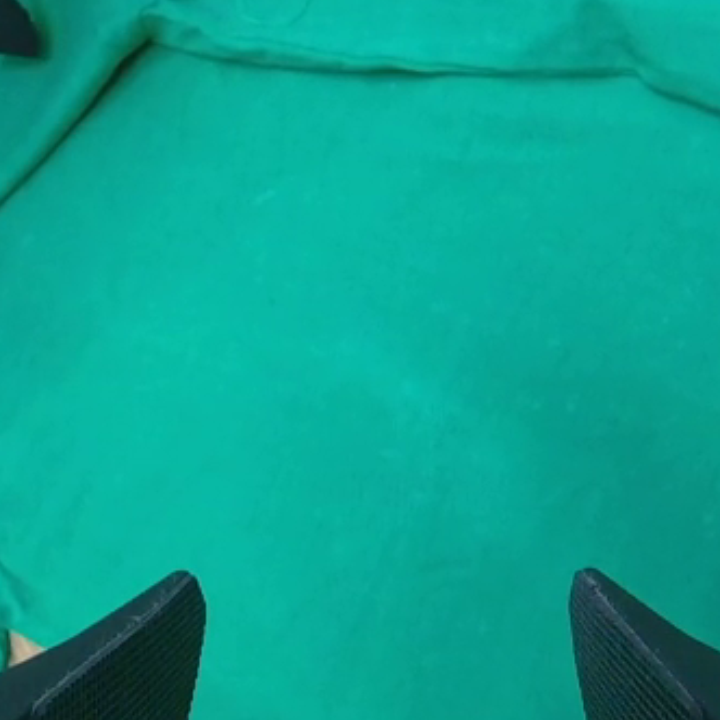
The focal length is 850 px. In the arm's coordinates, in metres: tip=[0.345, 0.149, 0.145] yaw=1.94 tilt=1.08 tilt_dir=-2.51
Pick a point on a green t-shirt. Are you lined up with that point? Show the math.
Green t-shirt: at (374, 289)
Spot straight below the gripper: (583, 594)
Gap right in the image ≈ -0.071 m
Gap up in the image ≈ 0.110 m
Image right, in the arm's axes = (cos(yaw), sin(yaw)) = (cos(1.94), sin(1.94)) = (-0.361, 0.933)
Image up, in the arm's axes = (-sin(yaw), cos(yaw)) = (-0.933, -0.361)
Move = gap right · image right + gap up · image up = -0.071 · (-0.361, 0.933) + 0.110 · (-0.933, -0.361) = (-0.077, -0.106) m
Target = tip + move = (0.345, 0.149) + (-0.077, -0.106) = (0.268, 0.043) m
Length of the move = √((-0.077)² + (-0.106)²) = 0.131 m
Lined up (within 0.02 m)? 0.131 ≥ 0.02, so no
